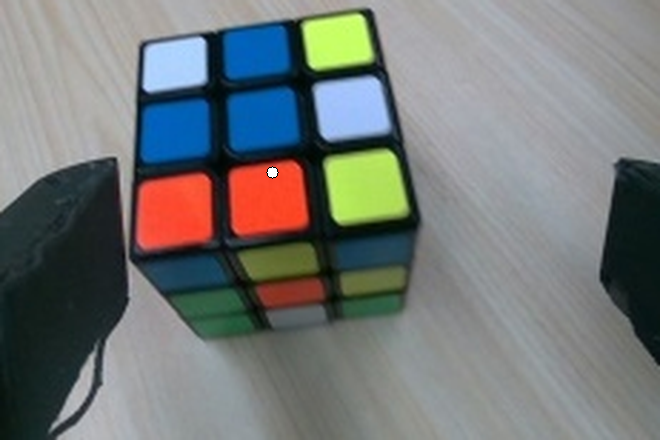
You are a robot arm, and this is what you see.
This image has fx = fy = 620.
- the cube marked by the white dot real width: 2.2 inches.
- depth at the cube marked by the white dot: 5.0 inches.
